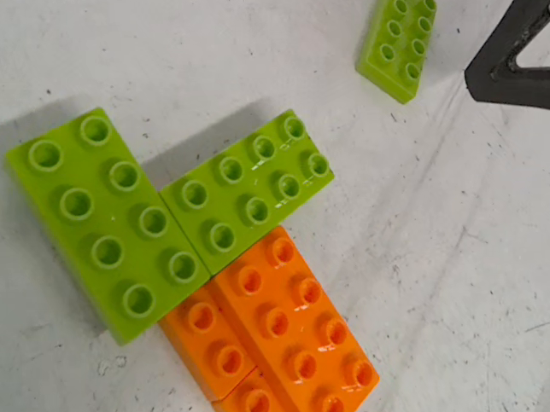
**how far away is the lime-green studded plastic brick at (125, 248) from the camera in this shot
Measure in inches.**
About 6.8 inches from the camera.

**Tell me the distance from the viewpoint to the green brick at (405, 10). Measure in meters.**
Looks like 0.295 meters.

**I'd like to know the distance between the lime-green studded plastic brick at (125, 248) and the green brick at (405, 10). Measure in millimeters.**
roughly 183 millimeters

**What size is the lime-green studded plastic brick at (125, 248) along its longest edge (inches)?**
Around 2.4 inches, longest side.

